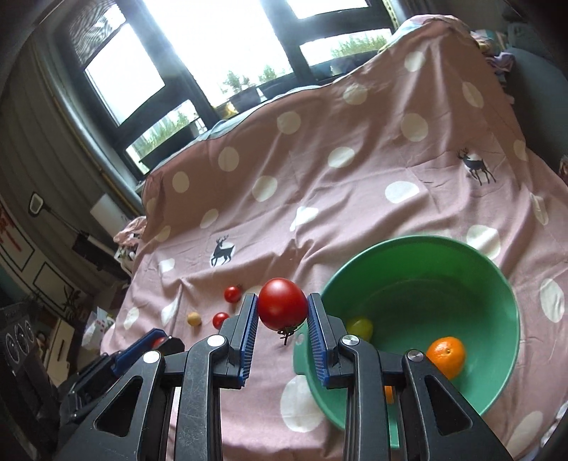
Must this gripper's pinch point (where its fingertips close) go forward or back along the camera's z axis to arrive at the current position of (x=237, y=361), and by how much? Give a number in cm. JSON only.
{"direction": "back", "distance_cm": 5.7}

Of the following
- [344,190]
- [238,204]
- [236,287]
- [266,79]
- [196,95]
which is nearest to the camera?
[236,287]

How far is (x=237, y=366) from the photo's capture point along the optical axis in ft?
0.233

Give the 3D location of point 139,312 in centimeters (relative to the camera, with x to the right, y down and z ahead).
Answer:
(-36.7, 17.6, 45.2)

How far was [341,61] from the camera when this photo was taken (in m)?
0.902

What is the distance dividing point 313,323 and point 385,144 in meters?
0.475

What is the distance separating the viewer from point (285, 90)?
1.022m

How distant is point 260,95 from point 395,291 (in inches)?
50.77

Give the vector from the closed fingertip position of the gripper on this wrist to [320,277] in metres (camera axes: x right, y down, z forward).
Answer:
(0.048, 0.008, 0.155)

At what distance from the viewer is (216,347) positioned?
0.242 ft

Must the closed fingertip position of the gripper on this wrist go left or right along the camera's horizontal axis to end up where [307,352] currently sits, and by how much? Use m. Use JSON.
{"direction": "right", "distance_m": 0.020}

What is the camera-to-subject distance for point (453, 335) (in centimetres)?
17.3

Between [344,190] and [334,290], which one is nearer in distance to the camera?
[334,290]

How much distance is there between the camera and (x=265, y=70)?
3.130 ft

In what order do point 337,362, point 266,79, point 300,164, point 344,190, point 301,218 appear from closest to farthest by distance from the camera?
point 337,362, point 301,218, point 344,190, point 300,164, point 266,79

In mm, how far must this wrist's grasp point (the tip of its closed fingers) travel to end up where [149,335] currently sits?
115

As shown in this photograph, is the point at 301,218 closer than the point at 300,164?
Yes

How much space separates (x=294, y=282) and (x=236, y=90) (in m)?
1.240

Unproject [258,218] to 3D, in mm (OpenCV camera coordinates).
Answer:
(-57, -57, 492)

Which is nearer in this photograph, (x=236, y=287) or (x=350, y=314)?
(x=350, y=314)

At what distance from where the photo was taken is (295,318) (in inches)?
4.24

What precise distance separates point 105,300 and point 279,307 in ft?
7.053

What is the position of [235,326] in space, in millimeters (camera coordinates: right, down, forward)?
(-21, 36, 89)

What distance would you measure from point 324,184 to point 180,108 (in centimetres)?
111.1

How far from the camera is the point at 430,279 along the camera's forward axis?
218 mm

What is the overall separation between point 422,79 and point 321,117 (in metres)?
0.289

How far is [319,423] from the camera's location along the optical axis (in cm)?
15.5
